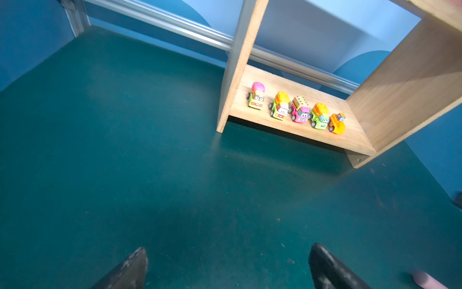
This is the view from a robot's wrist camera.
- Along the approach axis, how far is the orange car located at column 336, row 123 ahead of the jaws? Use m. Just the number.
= 0.293
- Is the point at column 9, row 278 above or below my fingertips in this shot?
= below
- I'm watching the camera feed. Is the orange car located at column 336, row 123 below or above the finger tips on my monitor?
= above
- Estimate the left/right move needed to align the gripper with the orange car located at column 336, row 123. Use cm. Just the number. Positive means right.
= +24.8
